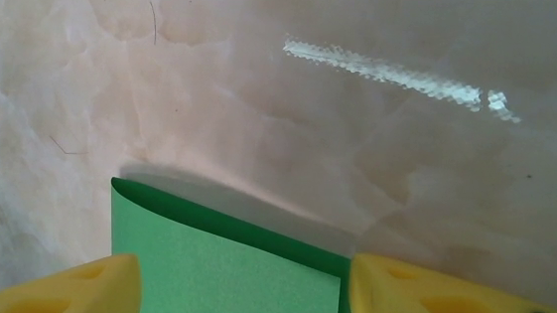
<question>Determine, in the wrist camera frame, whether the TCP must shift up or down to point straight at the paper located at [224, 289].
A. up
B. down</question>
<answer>B.</answer>
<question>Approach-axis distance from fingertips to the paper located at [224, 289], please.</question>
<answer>1.6 centimeters</answer>
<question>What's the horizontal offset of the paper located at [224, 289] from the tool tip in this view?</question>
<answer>left 0.6 centimeters</answer>
